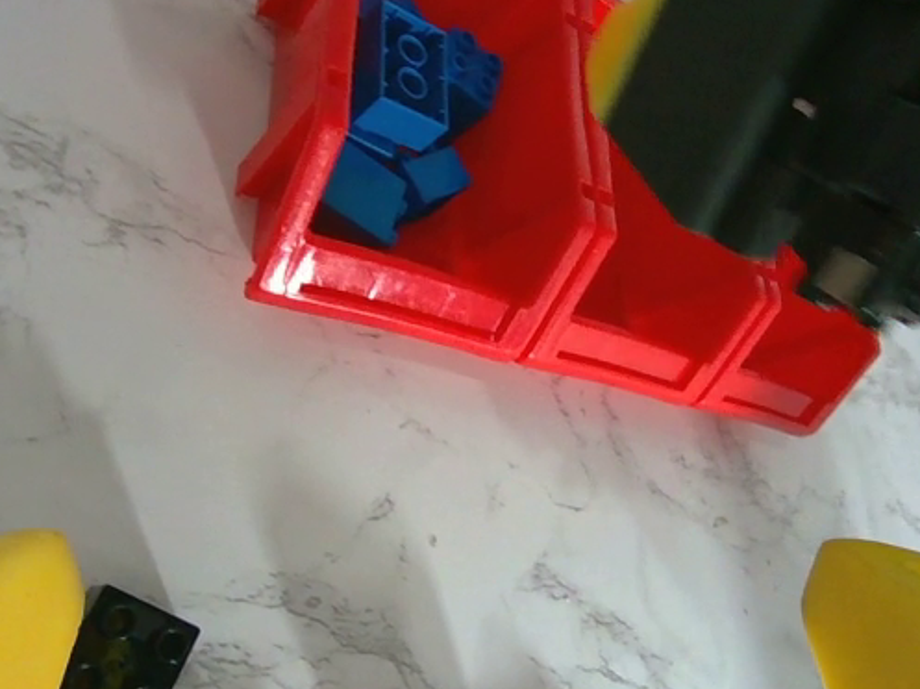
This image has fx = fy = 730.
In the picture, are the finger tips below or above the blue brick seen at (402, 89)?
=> The finger tips appear below the blue brick seen at (402, 89) in the picture.
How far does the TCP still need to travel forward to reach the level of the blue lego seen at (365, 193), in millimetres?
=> 202mm from the fingertips.
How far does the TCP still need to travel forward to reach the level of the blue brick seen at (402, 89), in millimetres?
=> 218mm from the fingertips.
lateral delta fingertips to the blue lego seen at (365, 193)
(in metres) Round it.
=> Something like 0.03m left.
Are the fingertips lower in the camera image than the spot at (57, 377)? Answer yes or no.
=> Yes.
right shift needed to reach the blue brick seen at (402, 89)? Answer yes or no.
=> no
